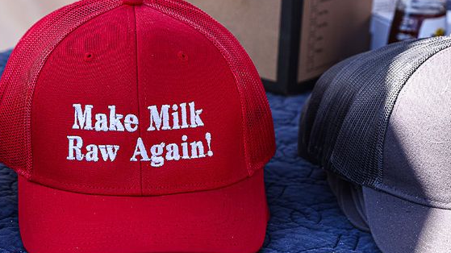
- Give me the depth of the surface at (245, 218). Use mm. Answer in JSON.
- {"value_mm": 977}
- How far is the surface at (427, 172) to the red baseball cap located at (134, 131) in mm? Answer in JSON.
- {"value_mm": 208}
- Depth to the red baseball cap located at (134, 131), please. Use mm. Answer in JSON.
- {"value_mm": 956}
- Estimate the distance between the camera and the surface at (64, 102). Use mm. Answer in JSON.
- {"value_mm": 964}
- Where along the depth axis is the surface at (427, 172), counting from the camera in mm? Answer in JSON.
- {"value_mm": 978}
